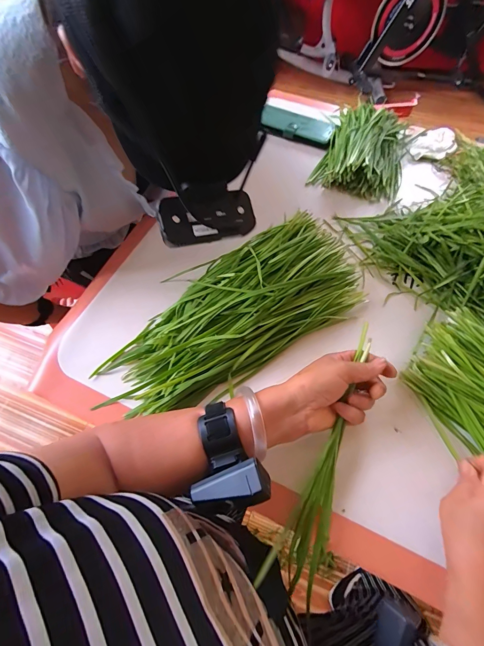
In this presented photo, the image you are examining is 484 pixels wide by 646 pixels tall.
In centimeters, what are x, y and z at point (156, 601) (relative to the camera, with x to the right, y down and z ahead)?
(-5.1, 16.4, 18.7)

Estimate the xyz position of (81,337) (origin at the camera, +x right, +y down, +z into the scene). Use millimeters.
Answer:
(-214, 19, 423)

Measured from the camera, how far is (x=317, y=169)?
59.7 centimetres

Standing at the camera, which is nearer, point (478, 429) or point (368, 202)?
point (478, 429)

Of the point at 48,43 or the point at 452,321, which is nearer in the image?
the point at 48,43

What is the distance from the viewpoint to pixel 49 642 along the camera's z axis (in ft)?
0.501

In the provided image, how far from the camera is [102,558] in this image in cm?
18.7

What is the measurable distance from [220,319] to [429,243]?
1.120ft

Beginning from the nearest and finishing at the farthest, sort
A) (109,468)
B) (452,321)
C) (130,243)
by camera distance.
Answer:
(109,468)
(452,321)
(130,243)

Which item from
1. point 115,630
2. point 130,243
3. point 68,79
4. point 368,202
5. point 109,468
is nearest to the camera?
point 115,630

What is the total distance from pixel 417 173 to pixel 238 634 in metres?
0.737

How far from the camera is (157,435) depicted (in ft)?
1.001

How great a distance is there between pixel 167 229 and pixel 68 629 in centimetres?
29.5

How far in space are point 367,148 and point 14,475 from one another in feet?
2.120

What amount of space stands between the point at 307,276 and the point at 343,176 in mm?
258

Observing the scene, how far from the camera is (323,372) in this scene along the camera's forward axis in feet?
1.063

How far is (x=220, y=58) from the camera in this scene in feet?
0.793

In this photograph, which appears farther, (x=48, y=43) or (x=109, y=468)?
(x=48, y=43)

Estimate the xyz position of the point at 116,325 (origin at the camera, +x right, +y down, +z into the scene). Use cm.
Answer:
(-17.3, 0.3, 43.6)

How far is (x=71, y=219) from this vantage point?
0.429m

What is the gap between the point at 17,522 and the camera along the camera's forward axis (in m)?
0.181

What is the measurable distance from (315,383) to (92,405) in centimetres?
26.1

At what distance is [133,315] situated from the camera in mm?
446
